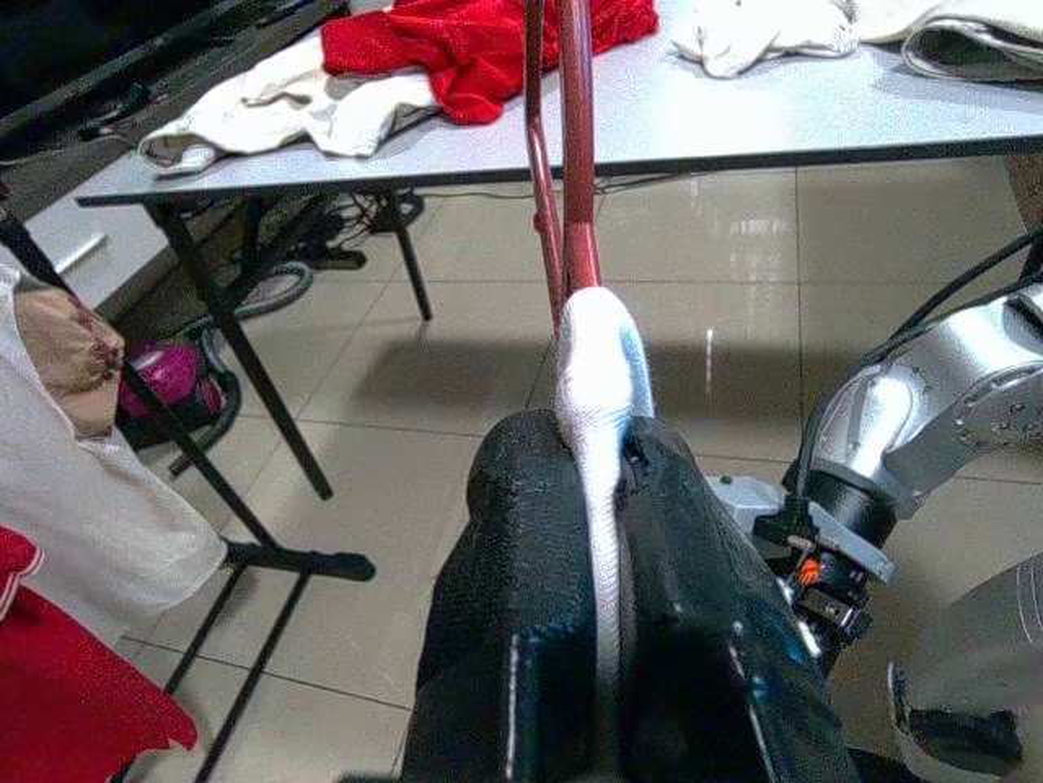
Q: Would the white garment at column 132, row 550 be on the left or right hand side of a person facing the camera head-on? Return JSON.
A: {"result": "right"}
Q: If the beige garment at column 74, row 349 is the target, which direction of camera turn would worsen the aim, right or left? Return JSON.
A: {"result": "right"}
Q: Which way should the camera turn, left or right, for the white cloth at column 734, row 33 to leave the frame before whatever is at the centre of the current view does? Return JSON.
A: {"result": "left"}
